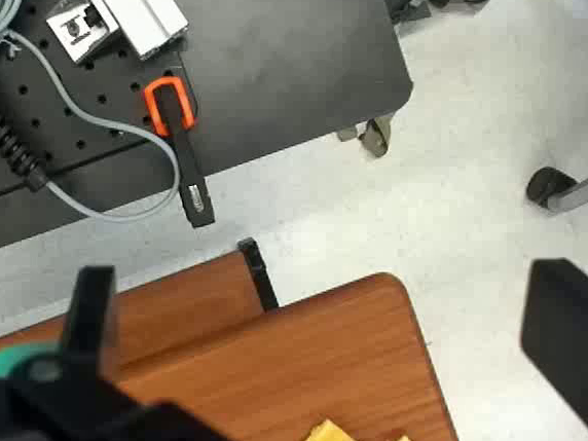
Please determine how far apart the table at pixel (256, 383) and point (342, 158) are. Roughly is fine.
0.8 meters

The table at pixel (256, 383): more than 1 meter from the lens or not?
nope

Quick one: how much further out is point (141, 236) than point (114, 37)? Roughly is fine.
0.8 meters

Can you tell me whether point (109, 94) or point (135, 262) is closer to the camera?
point (109, 94)

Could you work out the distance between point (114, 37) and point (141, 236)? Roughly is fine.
0.8 meters

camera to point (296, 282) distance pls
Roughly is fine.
1.3 meters

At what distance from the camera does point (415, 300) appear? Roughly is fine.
1.3 meters

